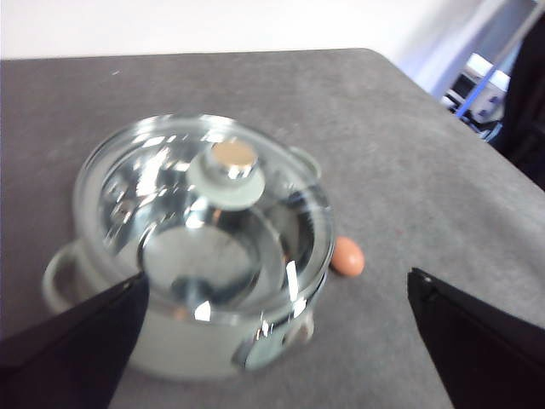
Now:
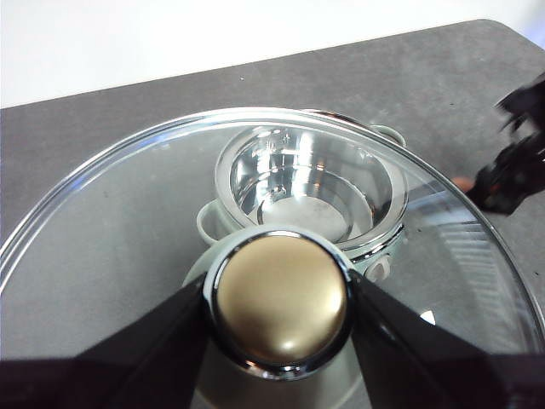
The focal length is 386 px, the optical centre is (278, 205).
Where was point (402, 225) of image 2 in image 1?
[324, 274]
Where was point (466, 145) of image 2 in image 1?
[362, 172]
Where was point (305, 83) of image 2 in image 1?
[194, 89]
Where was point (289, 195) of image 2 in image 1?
[181, 225]
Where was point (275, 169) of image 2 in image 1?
[163, 192]
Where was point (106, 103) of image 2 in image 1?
out of view
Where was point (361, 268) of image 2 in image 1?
[280, 330]
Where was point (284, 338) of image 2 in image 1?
moved
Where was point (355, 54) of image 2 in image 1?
[249, 65]
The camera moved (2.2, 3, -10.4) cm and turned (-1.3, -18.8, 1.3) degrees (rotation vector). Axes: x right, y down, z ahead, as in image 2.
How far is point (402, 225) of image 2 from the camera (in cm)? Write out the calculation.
In image 1: (324, 274)
Lens distortion: small
Corrected for the turn = (324, 274) rotated by (1.3, 18.8, -1.3) degrees = (464, 269)
Parallax in x = 464 - 402 = 62 px
Pixels from centre = 464 - 278 = 186 px
Depth = (focal length · move right - pixels from centre · move ahead) / parallax = (386 · 2.2 - 186 · (-10.4)) / 62 = (849.2 - (-1934.4)) / 62 = 2783.6 / 62 = 44.9 cm
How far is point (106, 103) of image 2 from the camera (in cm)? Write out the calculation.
In image 1: out of view, so can't triangulate
Depth ≈ 75.9 cm
